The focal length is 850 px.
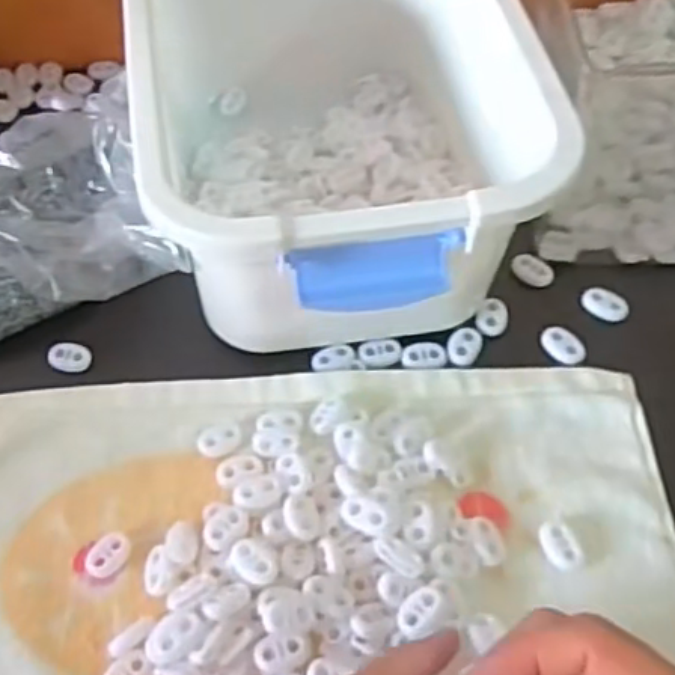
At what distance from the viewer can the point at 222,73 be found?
1.798 feet

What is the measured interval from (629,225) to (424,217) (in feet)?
0.570

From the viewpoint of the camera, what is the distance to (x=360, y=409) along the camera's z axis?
0.421 metres

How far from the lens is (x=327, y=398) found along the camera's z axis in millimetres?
423

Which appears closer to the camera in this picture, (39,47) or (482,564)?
(482,564)

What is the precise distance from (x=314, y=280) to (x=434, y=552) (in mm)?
128

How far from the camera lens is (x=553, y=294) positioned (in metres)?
0.478

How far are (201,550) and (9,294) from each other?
176 mm

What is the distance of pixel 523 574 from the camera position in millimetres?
386

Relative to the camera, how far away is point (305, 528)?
380mm

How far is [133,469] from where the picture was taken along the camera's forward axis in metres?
0.403

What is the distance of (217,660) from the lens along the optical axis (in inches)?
13.58

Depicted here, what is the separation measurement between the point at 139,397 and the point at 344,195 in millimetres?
165

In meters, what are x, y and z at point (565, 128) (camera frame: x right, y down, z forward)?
(0.095, -0.089, 0.375)

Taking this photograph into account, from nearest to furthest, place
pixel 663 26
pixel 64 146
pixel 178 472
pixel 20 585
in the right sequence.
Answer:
pixel 20 585, pixel 178 472, pixel 64 146, pixel 663 26

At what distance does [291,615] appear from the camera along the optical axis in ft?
1.155

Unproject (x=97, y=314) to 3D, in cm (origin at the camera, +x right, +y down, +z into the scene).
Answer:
(-13.2, -1.3, 45.2)

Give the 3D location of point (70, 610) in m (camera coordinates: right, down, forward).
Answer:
(-0.118, 0.120, 0.364)

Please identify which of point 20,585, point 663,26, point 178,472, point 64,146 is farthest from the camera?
point 663,26

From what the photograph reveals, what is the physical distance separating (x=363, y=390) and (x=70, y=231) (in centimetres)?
17.6

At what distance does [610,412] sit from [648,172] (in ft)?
0.515

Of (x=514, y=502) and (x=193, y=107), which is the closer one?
(x=514, y=502)
